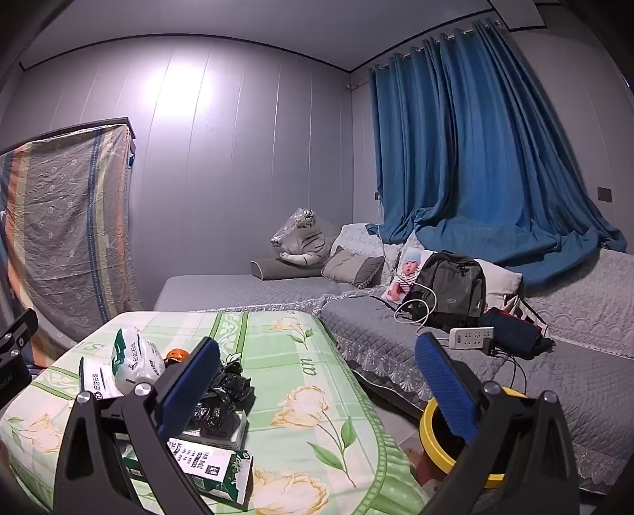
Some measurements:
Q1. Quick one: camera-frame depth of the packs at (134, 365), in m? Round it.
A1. 0.27 meters

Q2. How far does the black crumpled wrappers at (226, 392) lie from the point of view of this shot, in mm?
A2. 293 millimeters

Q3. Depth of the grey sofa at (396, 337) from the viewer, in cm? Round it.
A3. 94 centimeters

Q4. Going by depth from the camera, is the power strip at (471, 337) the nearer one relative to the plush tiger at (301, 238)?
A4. yep

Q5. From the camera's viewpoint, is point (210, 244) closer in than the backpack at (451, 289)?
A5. nope

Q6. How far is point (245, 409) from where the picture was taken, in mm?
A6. 327 millimeters

